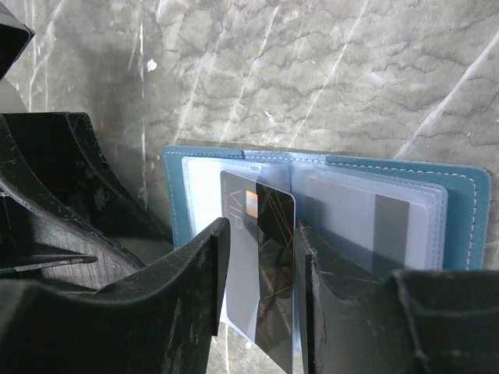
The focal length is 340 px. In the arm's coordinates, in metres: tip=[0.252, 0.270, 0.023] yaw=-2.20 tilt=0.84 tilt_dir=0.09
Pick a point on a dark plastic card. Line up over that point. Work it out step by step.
Dark plastic card: at (257, 206)
Spot straight below the gripper: (261, 227)
Offset right in the picture ≈ -0.001 m
Offset up in the picture ≈ 0.010 m
Picture right, in the arm's axes = (cos(yaw), sin(yaw)) = (cos(-2.20), sin(-2.20)) = (-0.589, -0.808)
Picture up, in the arm's axes = (-sin(yaw), cos(yaw)) = (0.808, -0.589)
Move = offset right × picture right + offset up × picture up = -0.001 × (-0.589, -0.808) + 0.010 × (0.808, -0.589) = (0.009, -0.005) m
New position = tip + move = (0.252, 0.270) + (0.009, -0.005) = (0.261, 0.265) m
Distance to move = √(0.009² + (-0.005)²) = 0.010 m
Already lined up (within 0.02 m)? 0.010 < 0.02, so yes
